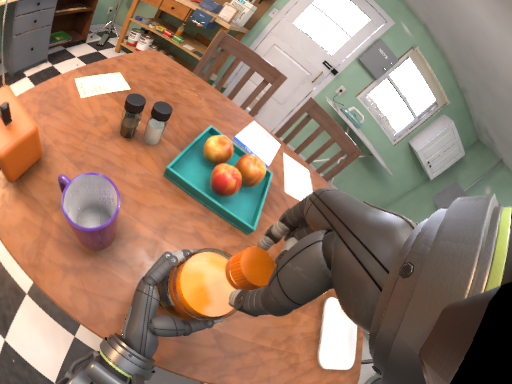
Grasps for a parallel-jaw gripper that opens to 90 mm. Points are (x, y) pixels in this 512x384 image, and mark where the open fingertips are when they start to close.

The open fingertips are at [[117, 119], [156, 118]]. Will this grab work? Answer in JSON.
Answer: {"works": false, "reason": "slips"}

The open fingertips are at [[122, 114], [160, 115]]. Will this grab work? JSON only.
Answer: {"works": false, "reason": "blocked"}

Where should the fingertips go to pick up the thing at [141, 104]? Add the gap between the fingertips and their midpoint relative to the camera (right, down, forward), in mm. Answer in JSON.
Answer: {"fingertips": [[118, 108], [146, 114]], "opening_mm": 62, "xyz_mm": [-244, -159, 322]}

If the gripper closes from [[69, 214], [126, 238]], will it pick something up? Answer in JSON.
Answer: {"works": false, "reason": "finger_hits_object"}

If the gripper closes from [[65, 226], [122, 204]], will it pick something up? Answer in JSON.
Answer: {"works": true}

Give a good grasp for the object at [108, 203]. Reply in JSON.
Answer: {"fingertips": [[70, 233], [120, 223]]}

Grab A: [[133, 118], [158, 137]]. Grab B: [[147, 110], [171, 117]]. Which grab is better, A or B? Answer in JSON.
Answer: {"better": "B", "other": "misses"}

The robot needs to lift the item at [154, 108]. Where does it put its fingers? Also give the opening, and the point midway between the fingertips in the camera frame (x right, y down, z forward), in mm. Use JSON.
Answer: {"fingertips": [[145, 114], [172, 123]], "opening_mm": 61, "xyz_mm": [-198, -149, 355]}

